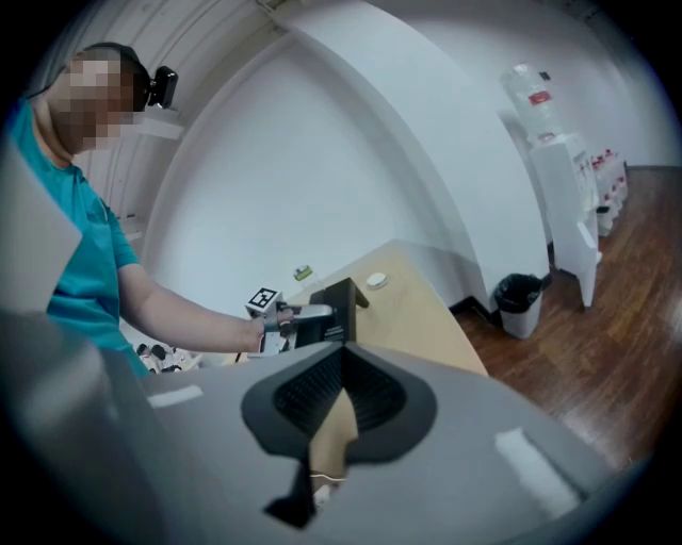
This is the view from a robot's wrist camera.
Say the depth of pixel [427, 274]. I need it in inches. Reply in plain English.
Looks like 38.9 inches.
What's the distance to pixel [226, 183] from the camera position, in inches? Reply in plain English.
That's 39.9 inches.
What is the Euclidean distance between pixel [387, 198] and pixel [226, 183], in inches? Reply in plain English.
Approximately 47.6 inches.
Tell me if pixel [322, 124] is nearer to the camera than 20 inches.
no
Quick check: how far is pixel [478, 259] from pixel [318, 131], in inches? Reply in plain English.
Looks like 46.0 inches.
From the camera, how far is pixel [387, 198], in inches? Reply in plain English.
34.8 inches.
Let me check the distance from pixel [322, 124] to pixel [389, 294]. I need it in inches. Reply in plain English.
I get 42.1 inches.
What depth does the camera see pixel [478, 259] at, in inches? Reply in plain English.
About 26.4 inches from the camera.
